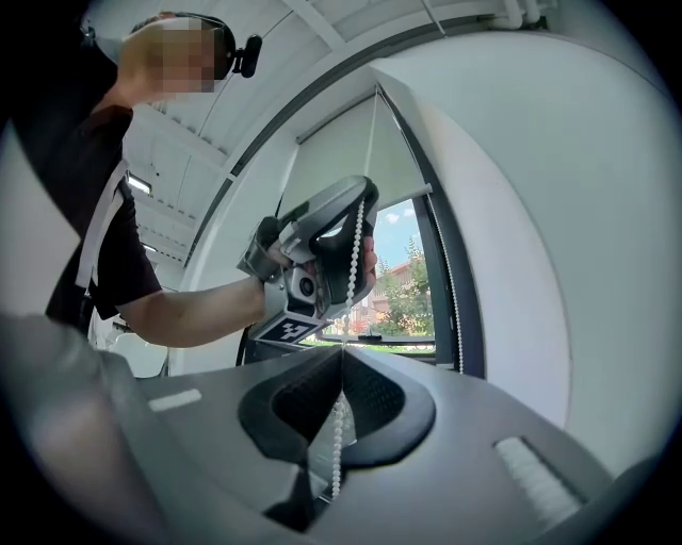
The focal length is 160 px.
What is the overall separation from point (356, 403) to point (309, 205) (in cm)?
16.4

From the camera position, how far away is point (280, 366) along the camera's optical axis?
7.3 cm

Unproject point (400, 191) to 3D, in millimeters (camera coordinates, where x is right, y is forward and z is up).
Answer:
(139, 386, 207)

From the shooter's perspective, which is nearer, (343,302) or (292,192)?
(343,302)

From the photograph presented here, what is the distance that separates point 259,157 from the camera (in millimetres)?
756

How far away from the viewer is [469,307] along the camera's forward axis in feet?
0.740

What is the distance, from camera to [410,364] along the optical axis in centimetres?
7.8

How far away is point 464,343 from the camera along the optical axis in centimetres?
21.4

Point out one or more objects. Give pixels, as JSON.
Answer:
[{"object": "bead chain", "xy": [339, 426]}]

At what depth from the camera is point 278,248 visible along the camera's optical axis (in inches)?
6.48

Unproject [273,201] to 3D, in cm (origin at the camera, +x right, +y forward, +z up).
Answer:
(-40.2, 79.5, 37.3)

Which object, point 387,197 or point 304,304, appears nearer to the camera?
point 304,304

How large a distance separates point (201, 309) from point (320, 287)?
0.164m

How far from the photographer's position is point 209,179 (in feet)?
4.935

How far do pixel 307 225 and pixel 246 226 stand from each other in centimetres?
68.2

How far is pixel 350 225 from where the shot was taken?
0.176m

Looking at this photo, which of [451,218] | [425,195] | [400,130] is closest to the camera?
[451,218]

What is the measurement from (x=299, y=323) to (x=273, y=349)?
1.583 feet
